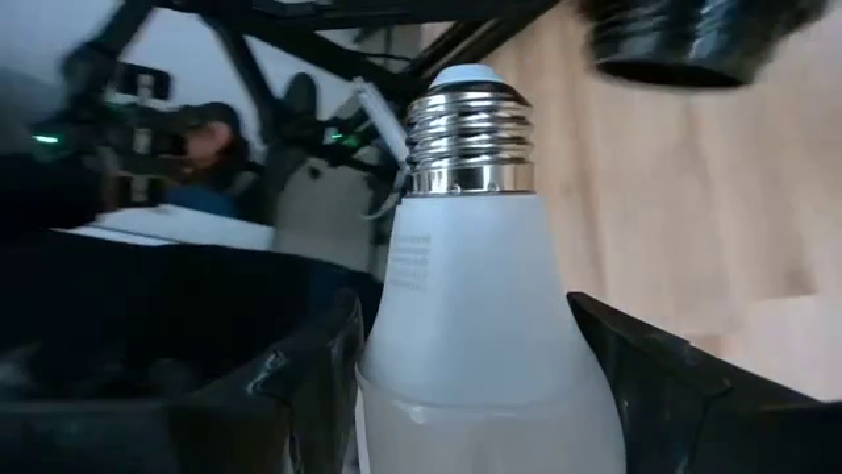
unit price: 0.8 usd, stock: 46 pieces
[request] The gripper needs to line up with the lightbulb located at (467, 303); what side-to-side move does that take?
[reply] The side offset from the fingertips to the lightbulb located at (467, 303) works out to 0.3 cm left.
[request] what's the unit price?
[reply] 0.8 usd
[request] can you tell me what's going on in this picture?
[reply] a white light bulb with a silver screw base is held between dark gripper fingers, with blurry equipment and a light wooden surface behind it.
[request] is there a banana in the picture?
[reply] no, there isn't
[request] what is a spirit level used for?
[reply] it's used to check whether a surface is perfectly horizontal or vertical.
